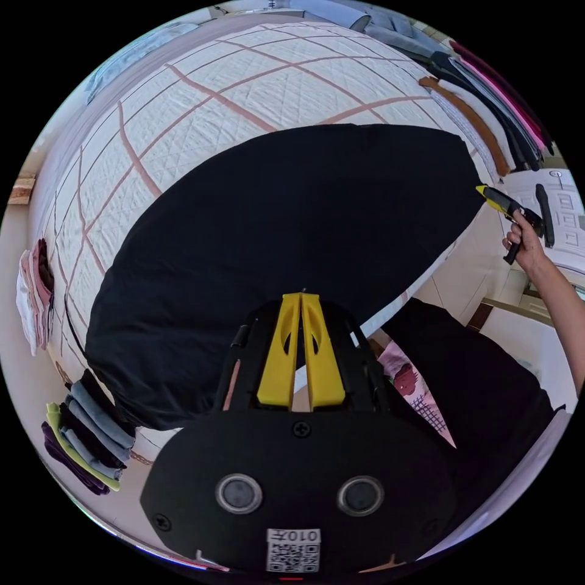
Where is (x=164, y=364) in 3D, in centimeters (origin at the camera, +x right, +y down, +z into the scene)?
(-22.0, 11.2, 22.6)

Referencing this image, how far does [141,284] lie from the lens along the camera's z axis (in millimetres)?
192

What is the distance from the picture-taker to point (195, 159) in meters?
0.188

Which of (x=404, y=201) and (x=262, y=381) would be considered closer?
(x=262, y=381)

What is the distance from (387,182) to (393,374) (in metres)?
0.684

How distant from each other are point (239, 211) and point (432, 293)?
4.127 feet

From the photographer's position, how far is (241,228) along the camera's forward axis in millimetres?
200

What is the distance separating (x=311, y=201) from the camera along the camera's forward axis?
20.3cm

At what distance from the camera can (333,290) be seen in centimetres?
23.0

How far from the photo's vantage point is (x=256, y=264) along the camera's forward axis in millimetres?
211

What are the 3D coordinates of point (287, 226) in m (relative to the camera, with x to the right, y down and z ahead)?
(-0.009, -0.090, 0.207)

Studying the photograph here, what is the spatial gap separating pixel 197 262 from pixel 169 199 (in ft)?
0.336

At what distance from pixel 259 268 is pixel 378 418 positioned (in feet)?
0.650

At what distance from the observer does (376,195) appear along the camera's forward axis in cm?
20.9

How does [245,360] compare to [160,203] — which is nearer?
[245,360]

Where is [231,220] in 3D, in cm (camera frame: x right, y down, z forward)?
(-7.9, -9.8, 19.6)

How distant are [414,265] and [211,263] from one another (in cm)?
31.0

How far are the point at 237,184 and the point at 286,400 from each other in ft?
0.776

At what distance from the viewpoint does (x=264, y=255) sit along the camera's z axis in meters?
0.210

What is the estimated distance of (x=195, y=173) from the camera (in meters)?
0.173

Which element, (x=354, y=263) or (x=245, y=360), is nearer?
(x=245, y=360)
